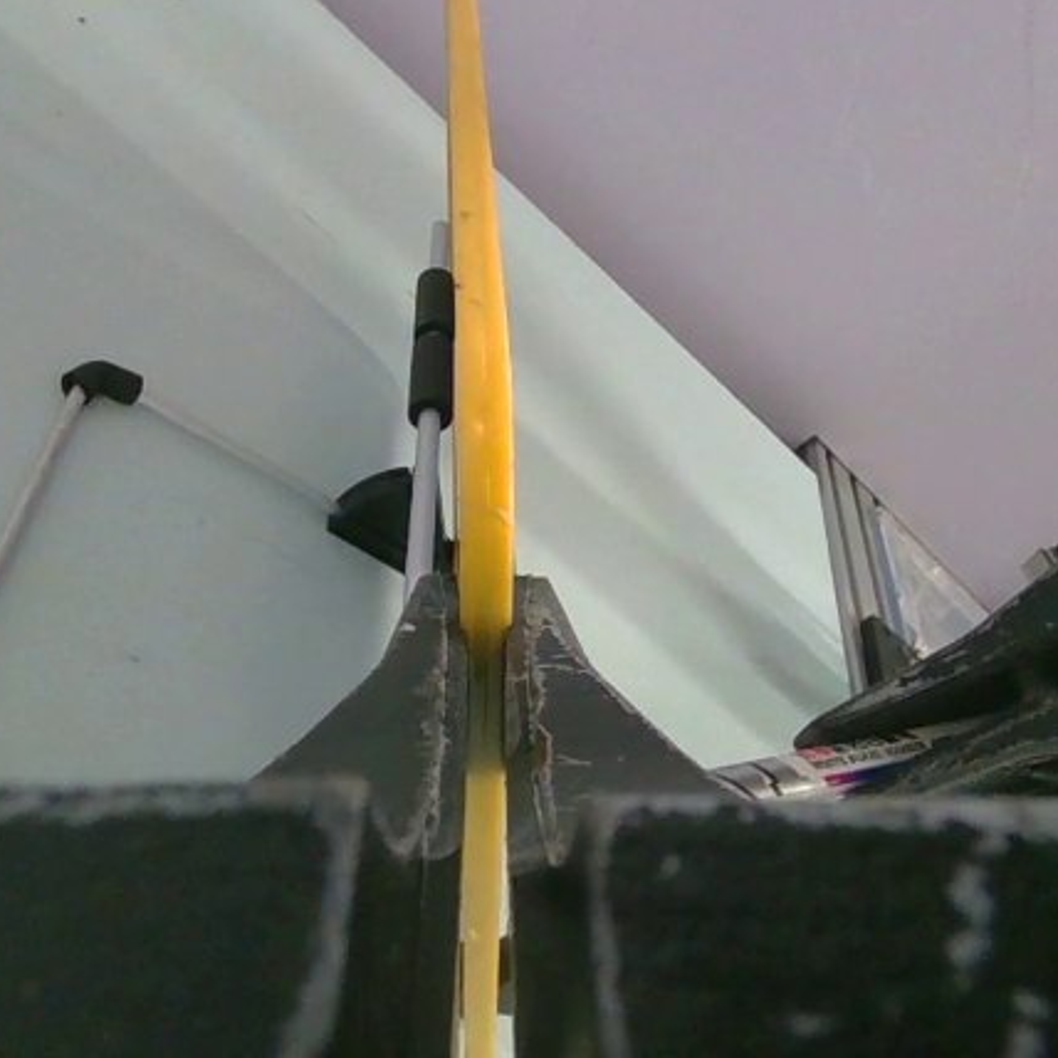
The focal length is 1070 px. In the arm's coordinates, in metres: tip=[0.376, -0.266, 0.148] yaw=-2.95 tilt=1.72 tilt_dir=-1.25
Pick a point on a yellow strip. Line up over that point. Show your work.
Yellow strip: pixel (495, 421)
Spot straight below the gripper: (36, 988)
Error right in the picture ≈ -0.023 m (measured in the arm's xy plane; from this camera angle, the point appears right of the landing spot)
Error up in the picture ≈ -0.007 m (measured in the arm's xy plane; from this camera angle, the point appears above the landing spot)
Picture right, in the arm's axes = (cos(yaw), sin(yaw)) = (cos(-2.95), sin(-2.95)) = (-0.982, -0.190)
Picture up, in the arm's axes = (-sin(yaw), cos(yaw)) = (0.190, -0.982)
Move = error right × picture right + error up × picture up = -0.023 × (-0.982, -0.190) + (-0.007) × (0.190, -0.982) = (0.021, 0.011) m
Goal = tip + move = (0.376, -0.266) + (0.021, 0.011) = (0.397, -0.255) m
Distance to move = √(0.021² + 0.011²) = 0.024 m
Lined up before the move (within 0.02 m)? 0.024 ≥ 0.02, so no
